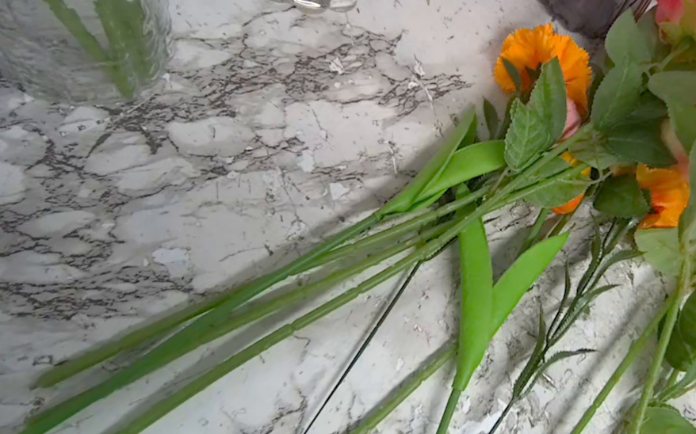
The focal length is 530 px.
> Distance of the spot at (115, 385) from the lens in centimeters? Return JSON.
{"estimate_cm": 27.8}
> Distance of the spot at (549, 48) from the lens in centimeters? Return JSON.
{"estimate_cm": 32.8}
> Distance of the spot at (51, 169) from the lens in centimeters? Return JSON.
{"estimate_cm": 31.1}
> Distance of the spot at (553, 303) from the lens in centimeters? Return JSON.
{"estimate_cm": 33.0}
